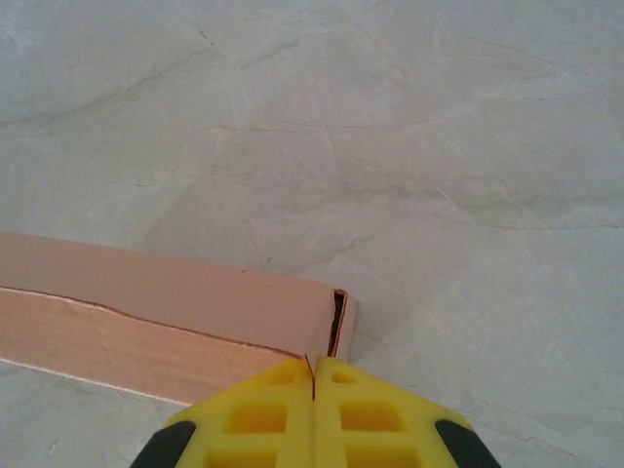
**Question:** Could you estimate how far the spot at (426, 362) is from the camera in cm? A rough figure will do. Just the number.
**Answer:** 20

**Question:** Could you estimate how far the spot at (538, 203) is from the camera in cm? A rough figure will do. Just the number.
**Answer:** 20

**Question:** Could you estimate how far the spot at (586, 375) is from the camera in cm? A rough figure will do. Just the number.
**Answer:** 18

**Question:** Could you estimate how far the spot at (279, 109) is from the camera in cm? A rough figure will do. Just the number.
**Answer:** 24

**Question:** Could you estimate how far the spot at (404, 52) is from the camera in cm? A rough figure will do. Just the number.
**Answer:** 24

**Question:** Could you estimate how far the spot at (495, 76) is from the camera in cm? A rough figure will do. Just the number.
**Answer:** 22

